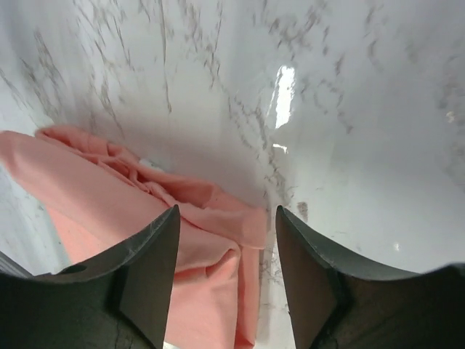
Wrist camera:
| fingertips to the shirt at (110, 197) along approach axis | 4.0 centimeters |
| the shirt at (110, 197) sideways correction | 8.5 centimeters to the left |
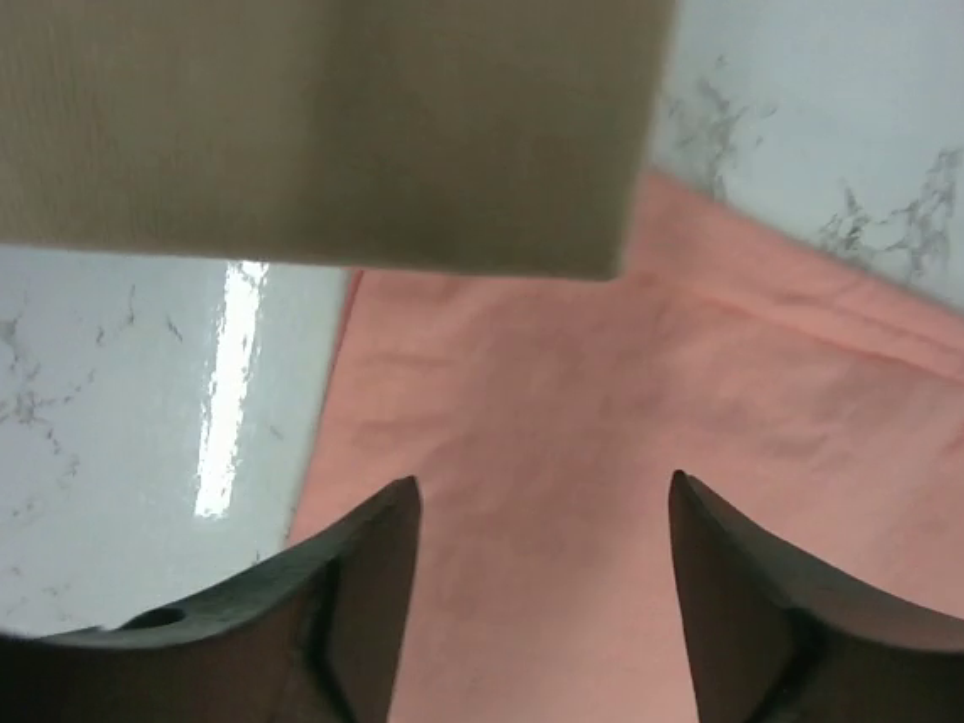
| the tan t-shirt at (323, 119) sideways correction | 2.4 centimeters to the left |
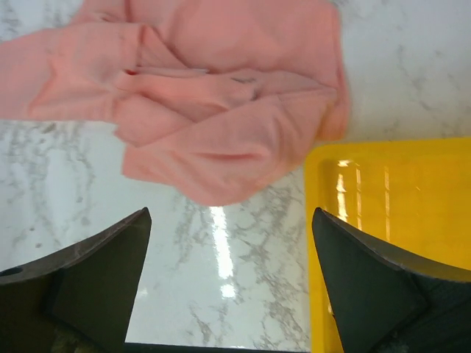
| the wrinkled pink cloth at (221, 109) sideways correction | 1.0 centimeters to the left |
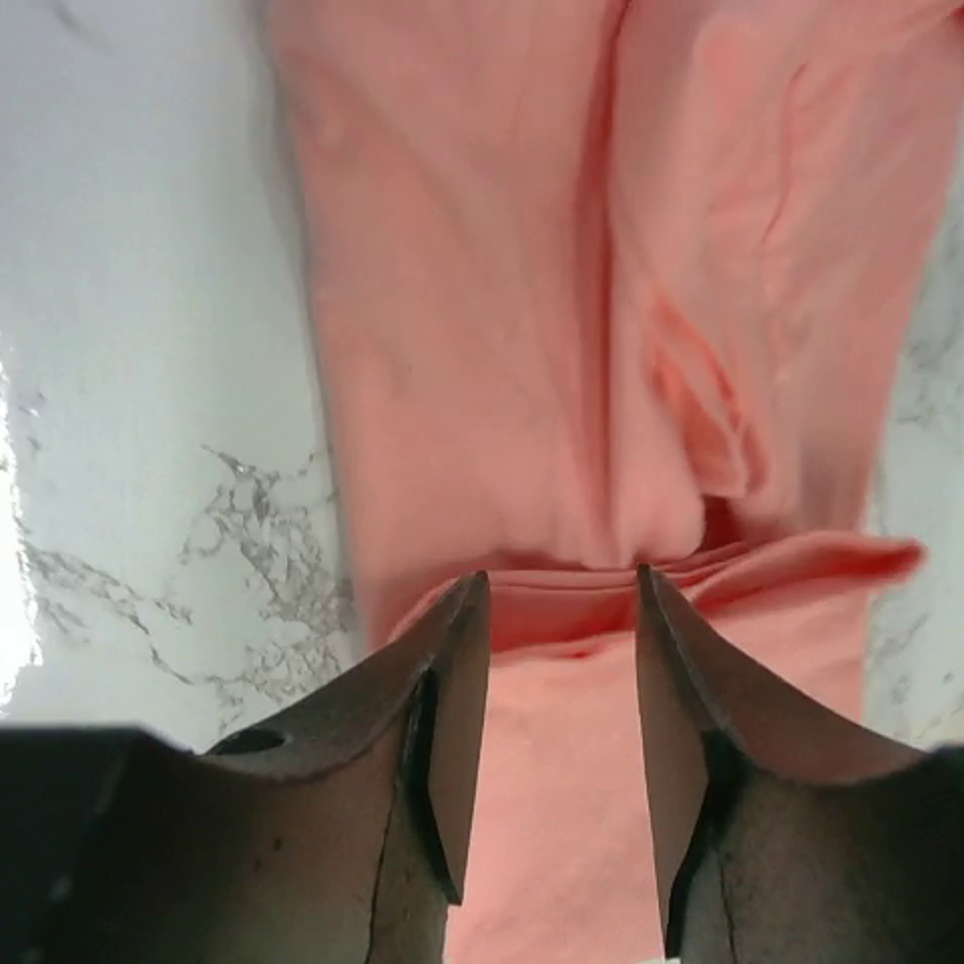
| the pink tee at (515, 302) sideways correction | 1.4 centimeters to the left |
